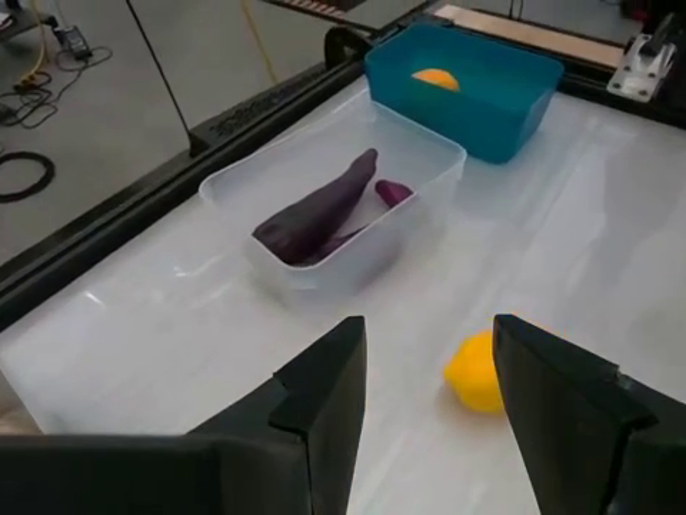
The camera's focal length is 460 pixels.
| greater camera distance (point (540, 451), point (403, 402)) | point (403, 402) |
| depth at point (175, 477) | 37 mm |
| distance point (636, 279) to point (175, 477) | 410 mm |
